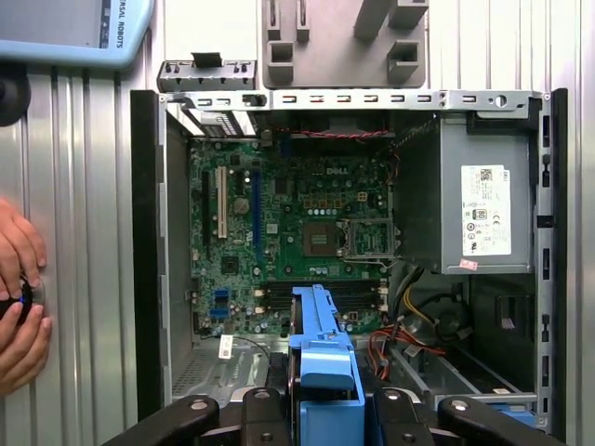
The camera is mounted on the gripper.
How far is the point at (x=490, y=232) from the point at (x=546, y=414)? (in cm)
16.3 cm.

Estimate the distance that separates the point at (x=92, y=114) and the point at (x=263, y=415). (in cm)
48.7 cm.

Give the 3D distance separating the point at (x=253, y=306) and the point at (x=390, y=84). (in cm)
33.0 cm.

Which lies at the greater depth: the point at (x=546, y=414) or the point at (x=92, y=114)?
The point at (x=92, y=114).

